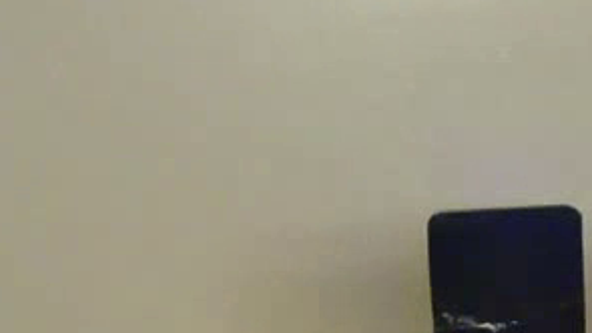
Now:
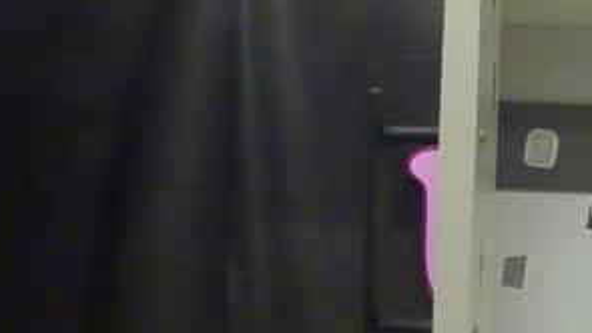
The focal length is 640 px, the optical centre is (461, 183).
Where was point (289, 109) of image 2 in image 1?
hidden
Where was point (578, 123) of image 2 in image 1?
hidden
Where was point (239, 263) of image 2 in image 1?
out of view
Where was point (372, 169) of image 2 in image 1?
hidden
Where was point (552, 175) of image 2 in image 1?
hidden
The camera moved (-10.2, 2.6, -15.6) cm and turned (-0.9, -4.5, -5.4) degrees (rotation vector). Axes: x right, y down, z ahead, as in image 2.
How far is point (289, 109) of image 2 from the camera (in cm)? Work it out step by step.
In image 1: hidden, so can't triangulate
Depth: about 51.7 cm
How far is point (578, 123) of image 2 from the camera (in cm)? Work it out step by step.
In image 1: hidden, so can't triangulate
Depth: about 42.2 cm
